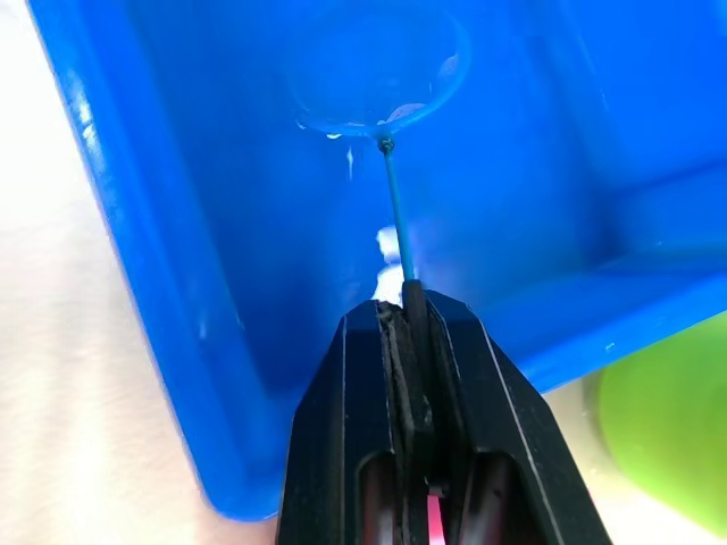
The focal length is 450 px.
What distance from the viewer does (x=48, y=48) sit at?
9.3cm

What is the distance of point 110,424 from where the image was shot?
0.554 feet

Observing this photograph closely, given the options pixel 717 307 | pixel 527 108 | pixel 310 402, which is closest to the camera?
pixel 310 402

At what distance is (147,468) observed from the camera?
0.557 feet

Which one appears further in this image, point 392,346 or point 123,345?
point 123,345

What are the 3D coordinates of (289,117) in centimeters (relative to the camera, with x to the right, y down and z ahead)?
(-2.8, -5.7, 16.7)

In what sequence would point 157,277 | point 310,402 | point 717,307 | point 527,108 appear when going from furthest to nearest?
point 527,108 → point 717,307 → point 157,277 → point 310,402

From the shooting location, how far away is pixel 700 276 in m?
0.136

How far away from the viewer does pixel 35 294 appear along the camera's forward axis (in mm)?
167

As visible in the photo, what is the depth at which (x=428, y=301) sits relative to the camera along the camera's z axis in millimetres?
84

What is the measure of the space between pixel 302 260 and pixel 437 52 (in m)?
0.096

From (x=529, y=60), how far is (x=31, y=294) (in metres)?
0.228

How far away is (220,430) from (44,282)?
120mm

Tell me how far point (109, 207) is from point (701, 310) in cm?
15.9

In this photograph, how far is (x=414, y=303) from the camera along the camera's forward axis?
0.085 metres

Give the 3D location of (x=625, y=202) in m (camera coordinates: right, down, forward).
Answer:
(0.118, -0.030, 0.198)

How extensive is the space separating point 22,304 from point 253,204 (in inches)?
3.77

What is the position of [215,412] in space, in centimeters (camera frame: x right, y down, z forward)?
(-3.2, 3.1, 9.6)

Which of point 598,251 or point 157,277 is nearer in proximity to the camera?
point 157,277

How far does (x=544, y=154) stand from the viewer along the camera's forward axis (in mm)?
197

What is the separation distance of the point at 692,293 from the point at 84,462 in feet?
0.711

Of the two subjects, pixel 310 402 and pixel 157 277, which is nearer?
pixel 310 402

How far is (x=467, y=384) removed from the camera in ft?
0.207
